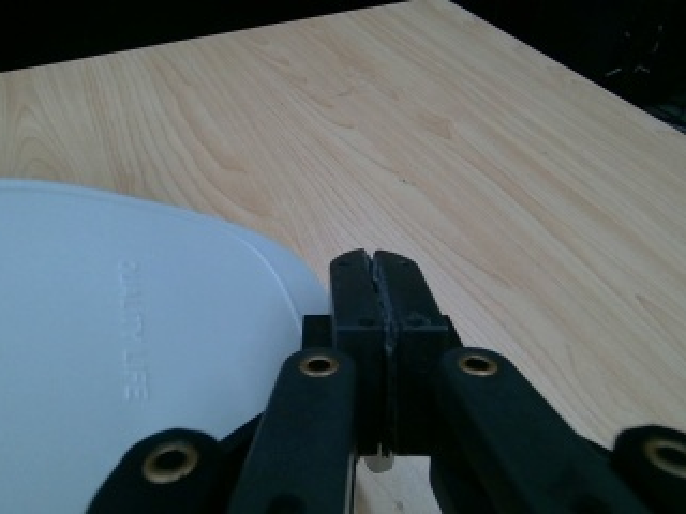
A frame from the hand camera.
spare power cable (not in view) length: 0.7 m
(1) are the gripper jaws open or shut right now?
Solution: shut, or very nearly
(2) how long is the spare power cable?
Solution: The spare power cable is 0.7 m long.
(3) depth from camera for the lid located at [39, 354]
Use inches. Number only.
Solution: 3.3
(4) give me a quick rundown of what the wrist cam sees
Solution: The gripper is at the bottom of the frame, over a table with a light wood-grain top. A smooth, pale blue-grey plastic piece with a rounded edge and raised lettering fills the lower left. The area beyond the table is mostly dark.
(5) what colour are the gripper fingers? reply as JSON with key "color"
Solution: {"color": "black"}
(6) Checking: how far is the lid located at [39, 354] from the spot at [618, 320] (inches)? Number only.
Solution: 10.5
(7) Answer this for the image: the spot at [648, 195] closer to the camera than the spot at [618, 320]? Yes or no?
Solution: No.
